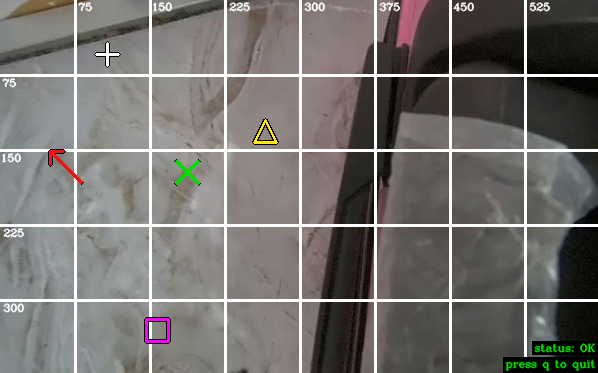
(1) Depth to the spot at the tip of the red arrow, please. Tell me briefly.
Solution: Estimated at 29.8 centimeters.
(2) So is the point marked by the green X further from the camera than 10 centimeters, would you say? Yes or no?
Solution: Yes.
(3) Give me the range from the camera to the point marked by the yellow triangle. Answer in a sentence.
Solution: The camera is 28.7 centimeters from the point marked by the yellow triangle.
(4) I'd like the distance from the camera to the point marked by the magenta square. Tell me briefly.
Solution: Around 28.2 centimeters.
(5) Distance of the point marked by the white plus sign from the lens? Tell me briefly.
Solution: 30.3 centimeters, roughly.
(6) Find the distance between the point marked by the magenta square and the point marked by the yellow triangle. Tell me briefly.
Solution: Around 13.7 centimeters.
